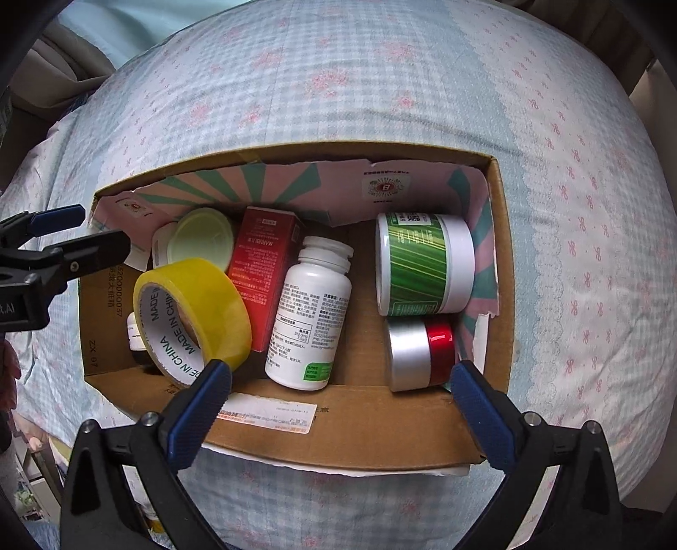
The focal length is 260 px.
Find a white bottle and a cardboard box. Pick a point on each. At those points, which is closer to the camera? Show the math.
White bottle: at (316, 291), depth ~ 16.6 cm
Cardboard box: at (365, 426), depth ~ 13.9 cm
Comparison: 13.9 < 16.6
Closer: cardboard box
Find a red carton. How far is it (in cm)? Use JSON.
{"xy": [269, 239], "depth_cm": 17.8}
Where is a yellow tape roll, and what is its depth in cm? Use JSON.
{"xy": [194, 283], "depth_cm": 14.0}
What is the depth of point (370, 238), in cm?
20.1
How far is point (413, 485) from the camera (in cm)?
18.7
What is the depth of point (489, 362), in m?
0.111
